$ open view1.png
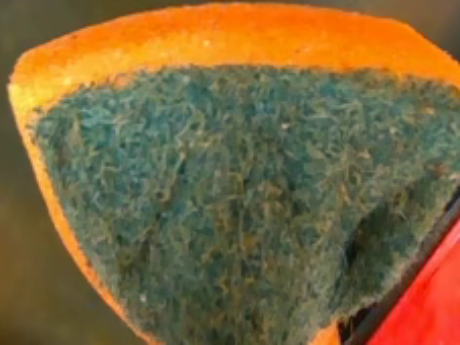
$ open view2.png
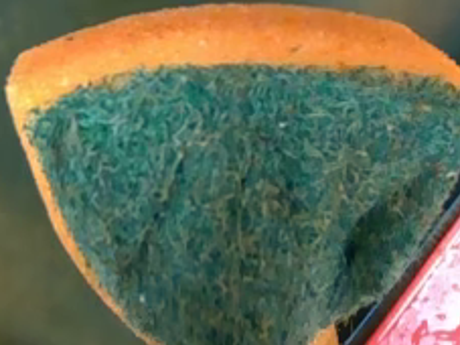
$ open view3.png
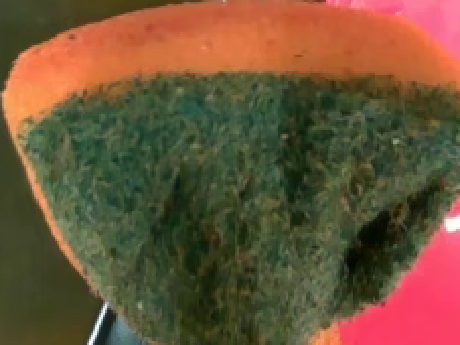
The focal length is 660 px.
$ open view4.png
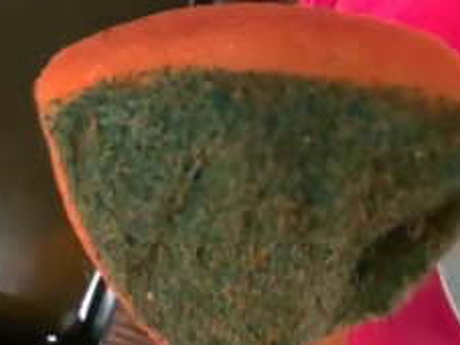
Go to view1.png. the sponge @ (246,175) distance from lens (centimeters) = 7.6
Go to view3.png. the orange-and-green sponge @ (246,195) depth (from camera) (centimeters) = 7.4
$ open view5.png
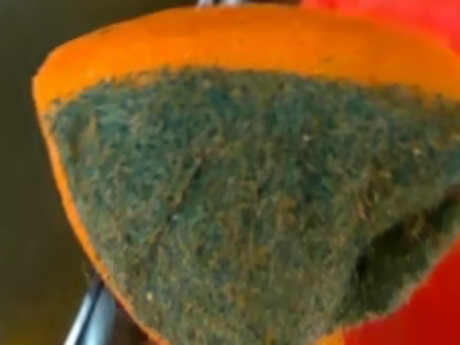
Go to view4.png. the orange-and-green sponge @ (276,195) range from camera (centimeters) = 7.6
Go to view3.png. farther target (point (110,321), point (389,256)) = point (110,321)
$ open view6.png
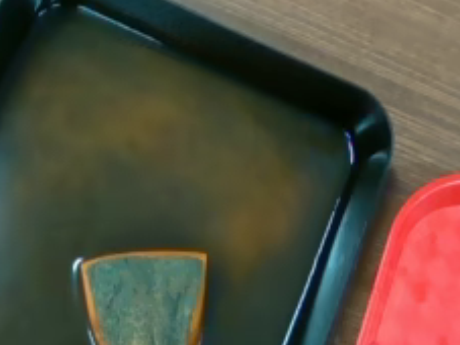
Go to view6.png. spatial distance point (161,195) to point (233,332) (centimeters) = 7.3
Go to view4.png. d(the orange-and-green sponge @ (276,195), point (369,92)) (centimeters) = 1.6
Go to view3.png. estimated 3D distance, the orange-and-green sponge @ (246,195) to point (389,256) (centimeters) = 2.3
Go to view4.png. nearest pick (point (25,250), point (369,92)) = point (369,92)
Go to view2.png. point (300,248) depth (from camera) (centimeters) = 7.8
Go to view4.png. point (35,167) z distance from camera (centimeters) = 23.3
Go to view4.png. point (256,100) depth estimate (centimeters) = 7.4
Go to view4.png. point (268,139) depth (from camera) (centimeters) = 7.5
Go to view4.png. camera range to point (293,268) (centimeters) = 7.8
